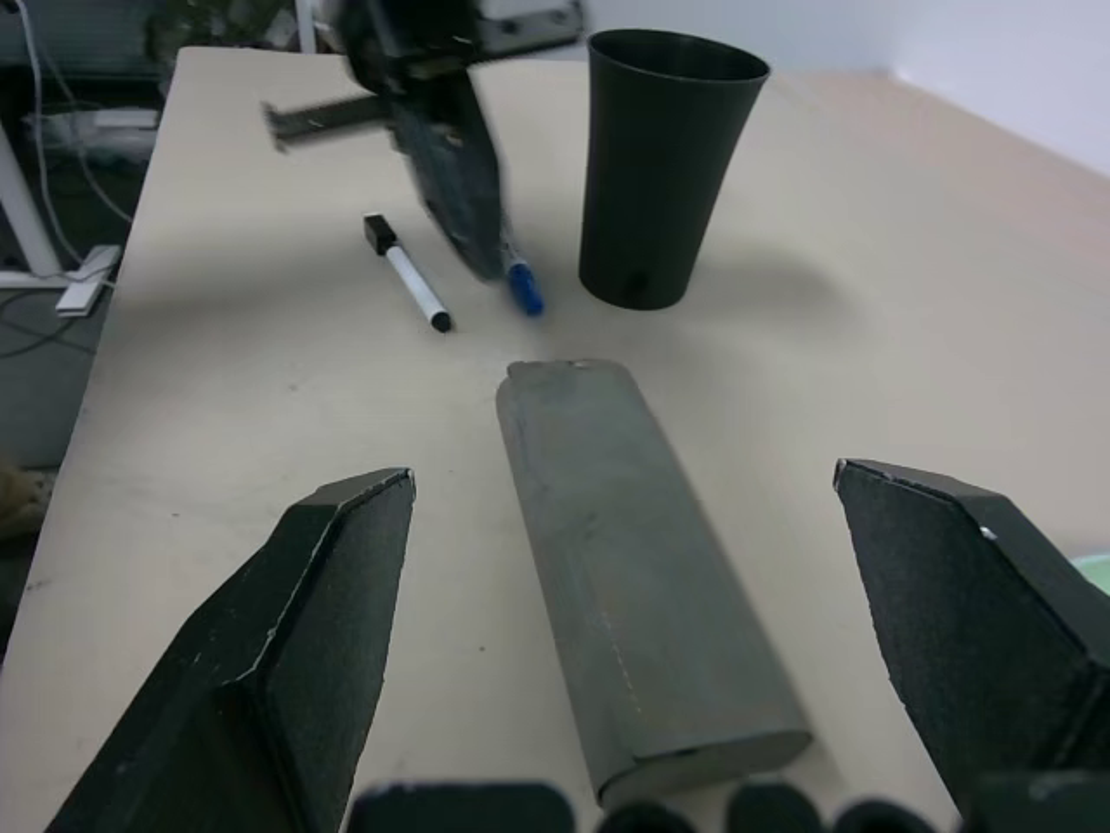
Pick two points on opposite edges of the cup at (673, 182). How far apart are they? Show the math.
True span: about 13.0 cm
Edge pixels: (668, 305), (680, 33)
Apparent span = sqrt((680 - 668)^2 + (305 - 33)^2) = 272 px
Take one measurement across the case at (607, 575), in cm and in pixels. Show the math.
True span: about 5.2 cm
Edge pixels: (543, 592), (720, 547)
Apparent span = sqrt((720 - 543)^2 + (592 - 547)^2) = 183 px
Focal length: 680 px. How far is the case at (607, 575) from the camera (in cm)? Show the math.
Distance = focal length * true span / apparent span = 680 * 5.2 / 183 = 19.3 cm
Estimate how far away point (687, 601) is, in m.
0.18
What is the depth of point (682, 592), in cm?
18.3
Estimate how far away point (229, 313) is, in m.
0.30
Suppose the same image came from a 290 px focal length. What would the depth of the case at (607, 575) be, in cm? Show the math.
Distance = focal length * true span / apparent span = 290 * 5.2 / 183 = 8.2 cm
